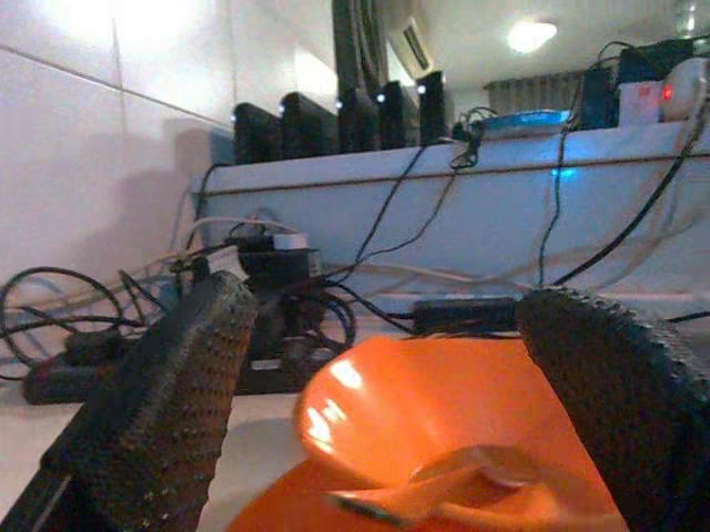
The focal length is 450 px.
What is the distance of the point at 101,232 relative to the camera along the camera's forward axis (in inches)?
21.59

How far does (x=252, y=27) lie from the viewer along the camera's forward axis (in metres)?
0.89

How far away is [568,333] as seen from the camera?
84 millimetres

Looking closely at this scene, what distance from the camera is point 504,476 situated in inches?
8.84

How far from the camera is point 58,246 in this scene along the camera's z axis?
497 millimetres

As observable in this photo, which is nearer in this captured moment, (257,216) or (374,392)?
(374,392)

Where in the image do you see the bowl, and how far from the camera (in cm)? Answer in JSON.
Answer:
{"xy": [445, 410], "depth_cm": 27.2}

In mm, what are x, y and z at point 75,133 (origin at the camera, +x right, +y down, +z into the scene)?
(-325, -151, 523)

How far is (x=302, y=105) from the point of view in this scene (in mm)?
699

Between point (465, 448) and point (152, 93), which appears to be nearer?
point (465, 448)

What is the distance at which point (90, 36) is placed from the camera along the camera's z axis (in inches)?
21.57

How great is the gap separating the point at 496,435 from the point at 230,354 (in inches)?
8.76

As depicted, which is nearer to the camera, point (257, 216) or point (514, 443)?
point (514, 443)

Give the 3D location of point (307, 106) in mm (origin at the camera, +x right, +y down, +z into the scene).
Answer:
(-75, -249, 716)

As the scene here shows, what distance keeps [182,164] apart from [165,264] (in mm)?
164

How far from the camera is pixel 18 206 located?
0.46m

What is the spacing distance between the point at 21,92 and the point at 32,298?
215 mm

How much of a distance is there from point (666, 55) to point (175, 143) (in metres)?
0.66
